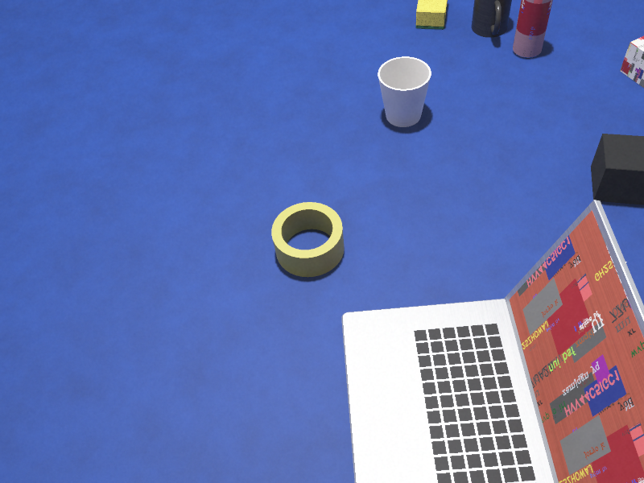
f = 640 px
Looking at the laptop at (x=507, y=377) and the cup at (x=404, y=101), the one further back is the cup.
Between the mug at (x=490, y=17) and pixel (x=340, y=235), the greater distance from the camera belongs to the mug at (x=490, y=17).
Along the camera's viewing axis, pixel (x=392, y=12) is 1330 millimeters out.
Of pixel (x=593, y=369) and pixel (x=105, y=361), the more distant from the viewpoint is pixel (x=105, y=361).
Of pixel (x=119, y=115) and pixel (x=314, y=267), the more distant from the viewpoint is pixel (x=119, y=115).
